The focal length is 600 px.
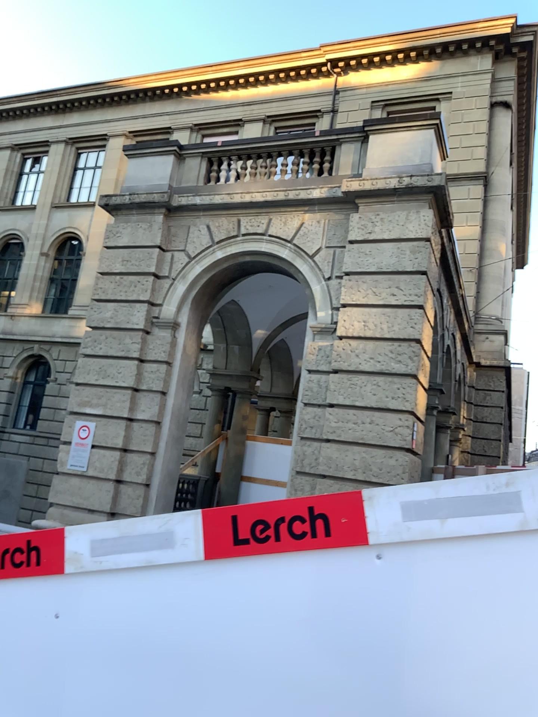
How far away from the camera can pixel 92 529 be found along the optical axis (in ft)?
6.36

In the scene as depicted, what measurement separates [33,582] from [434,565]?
130cm

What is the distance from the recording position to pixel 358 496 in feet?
5.48

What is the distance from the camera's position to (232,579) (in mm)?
1757

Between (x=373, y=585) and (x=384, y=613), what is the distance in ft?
0.24

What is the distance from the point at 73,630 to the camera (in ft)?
6.23

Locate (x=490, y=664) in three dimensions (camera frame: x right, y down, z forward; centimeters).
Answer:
(55, 78, 148)

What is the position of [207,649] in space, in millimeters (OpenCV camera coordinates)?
(-176, 867, 1732)

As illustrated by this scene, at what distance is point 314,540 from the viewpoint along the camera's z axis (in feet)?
5.56

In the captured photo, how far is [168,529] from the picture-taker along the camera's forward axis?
1.84m

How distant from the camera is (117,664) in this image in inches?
71.5

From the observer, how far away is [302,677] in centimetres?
162

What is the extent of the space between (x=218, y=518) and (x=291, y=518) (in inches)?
9.3

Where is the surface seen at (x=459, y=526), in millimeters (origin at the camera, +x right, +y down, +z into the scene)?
(505, 464, 1575)

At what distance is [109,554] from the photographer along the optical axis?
1894 millimetres
